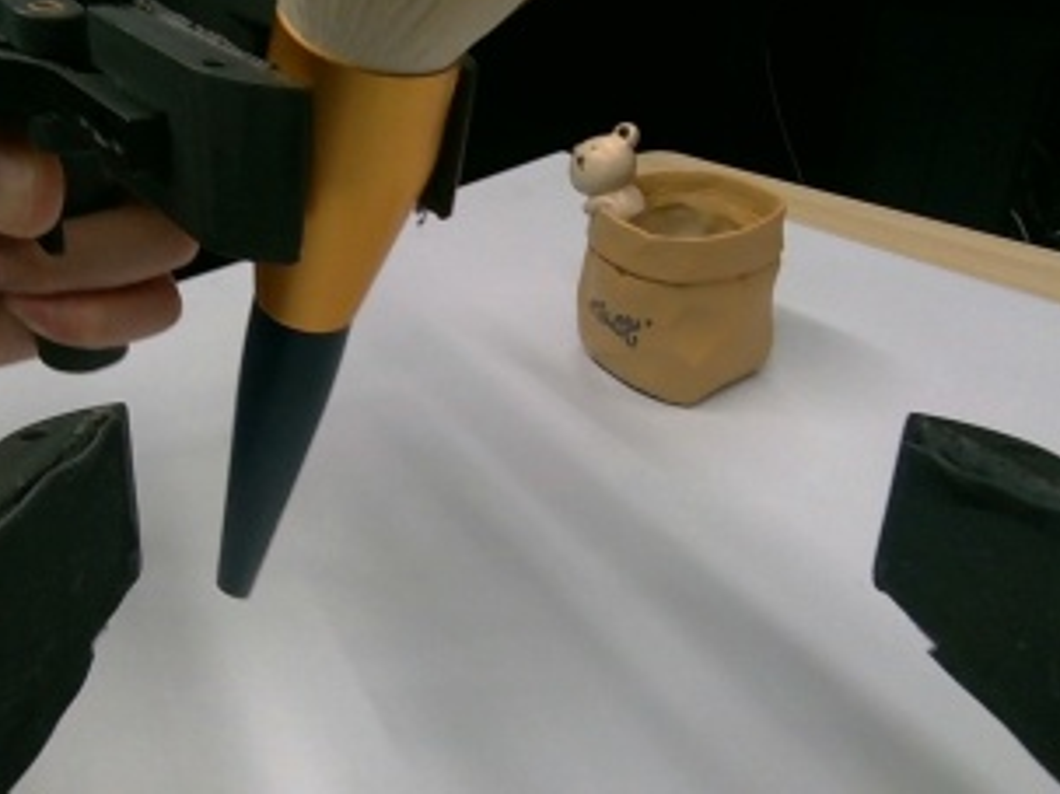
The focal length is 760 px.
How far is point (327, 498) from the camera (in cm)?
30.5
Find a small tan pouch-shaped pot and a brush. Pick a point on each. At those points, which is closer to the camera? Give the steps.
Small tan pouch-shaped pot: at (680, 271), depth ≈ 28.7 cm
Brush: at (383, 22), depth ≈ 8.0 cm
Compare the depths: 8.0 < 28.7
Answer: brush
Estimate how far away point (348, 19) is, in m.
0.081
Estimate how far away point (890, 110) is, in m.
1.462
